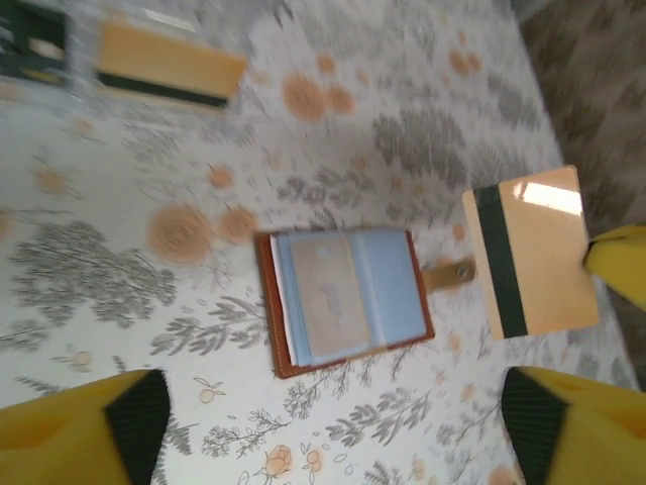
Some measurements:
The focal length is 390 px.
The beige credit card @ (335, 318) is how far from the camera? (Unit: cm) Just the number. 29.5
